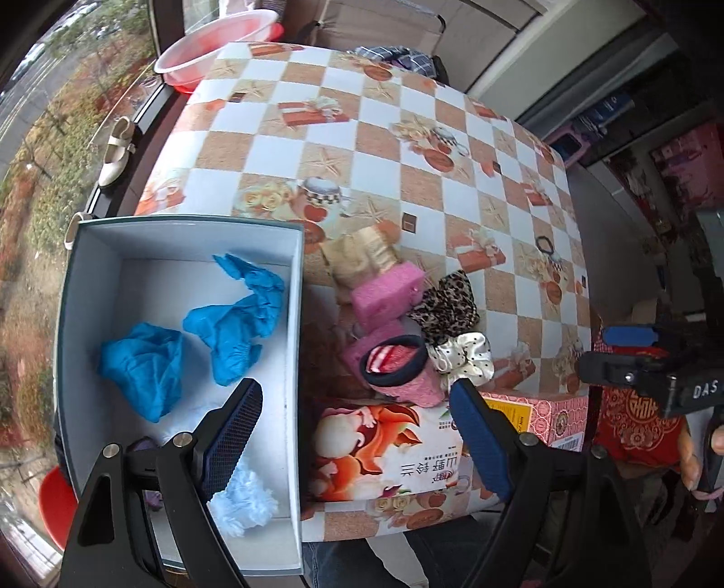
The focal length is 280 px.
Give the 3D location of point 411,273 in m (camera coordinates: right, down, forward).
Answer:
(0.052, -0.032, 0.253)

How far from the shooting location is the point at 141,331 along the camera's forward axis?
19.3cm

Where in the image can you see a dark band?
(398,362)

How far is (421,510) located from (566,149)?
1.84 m

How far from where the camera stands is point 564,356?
0.38 meters

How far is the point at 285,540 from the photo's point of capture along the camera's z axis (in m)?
0.19

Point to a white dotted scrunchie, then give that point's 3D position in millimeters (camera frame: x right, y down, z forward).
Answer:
(461, 357), at (104, 47, 257)

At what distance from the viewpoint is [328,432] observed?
0.20m

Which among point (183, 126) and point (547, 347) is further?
point (547, 347)

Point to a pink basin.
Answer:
(212,45)

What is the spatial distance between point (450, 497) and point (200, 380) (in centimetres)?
32.8

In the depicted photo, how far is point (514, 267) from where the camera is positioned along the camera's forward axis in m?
0.37

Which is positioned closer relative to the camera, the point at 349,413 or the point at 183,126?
the point at 349,413

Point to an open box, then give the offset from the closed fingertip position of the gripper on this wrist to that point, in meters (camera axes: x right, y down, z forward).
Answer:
[180,225], offset (-0.133, -0.098, 0.045)

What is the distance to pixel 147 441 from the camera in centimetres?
19.2

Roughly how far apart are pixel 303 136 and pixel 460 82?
1.35 meters

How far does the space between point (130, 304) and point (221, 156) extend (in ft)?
0.66

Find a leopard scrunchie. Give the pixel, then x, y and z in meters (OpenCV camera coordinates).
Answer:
(446, 308), at (0.103, -0.001, 0.302)

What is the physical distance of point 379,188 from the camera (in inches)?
12.68

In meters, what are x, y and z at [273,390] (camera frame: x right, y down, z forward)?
(-0.079, 0.079, 0.254)

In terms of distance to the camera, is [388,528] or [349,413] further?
[388,528]

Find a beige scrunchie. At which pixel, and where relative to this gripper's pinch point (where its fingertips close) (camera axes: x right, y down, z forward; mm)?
[362,253], offset (7, -86, 124)

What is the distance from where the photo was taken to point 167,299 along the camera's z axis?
0.23 m
